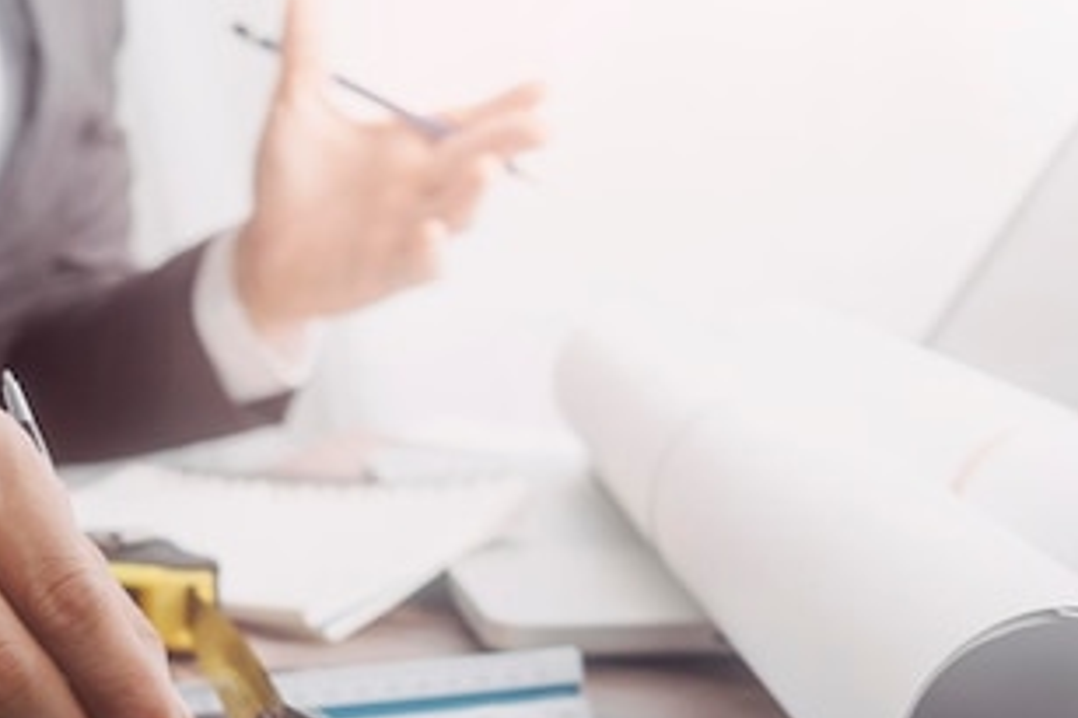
The z-distance from the camera to the notebook near [306, 534] is 91.1 cm.
The z-distance from the camera to the metal ruler is 77.1 cm.
In the depth comparison of the spot at [1072, 523] and the spot at [838, 40], the closer one is the spot at [1072, 523].
In this image, the depth of the spot at [208, 394] is roughly 107.7 cm.
Measured from the camera, the spot at [841, 148] is 108.9 cm away.
